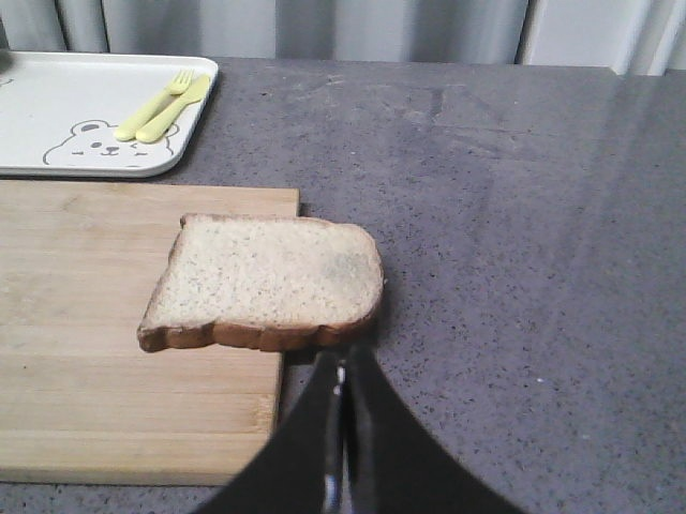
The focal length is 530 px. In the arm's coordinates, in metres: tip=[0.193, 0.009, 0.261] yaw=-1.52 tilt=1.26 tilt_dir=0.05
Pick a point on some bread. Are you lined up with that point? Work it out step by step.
Bread: at (270, 284)
Going straight down, the gripper lands: below the image
Error right in the image ≈ -0.048 m
Error up in the image ≈ 0.166 m
Image right, in the arm's axes = (cos(yaw), sin(yaw)) = (cos(-1.52), sin(-1.52)) = (0.051, -0.999)
Image up, in the arm's axes = (-sin(yaw), cos(yaw)) = (0.999, 0.051)
Move = error right * image right + error up * image up = -0.048 * (0.051, -0.999) + 0.166 * (0.999, 0.051) = (0.163, 0.056) m
Goal = tip + move = (0.193, 0.009) + (0.163, 0.056) = (0.356, 0.065) m
Length of the move = sqrt(0.163^2 + 0.056^2) = 0.172 m
Lined up (within 0.02 m)? 0.172 >= 0.02, so no
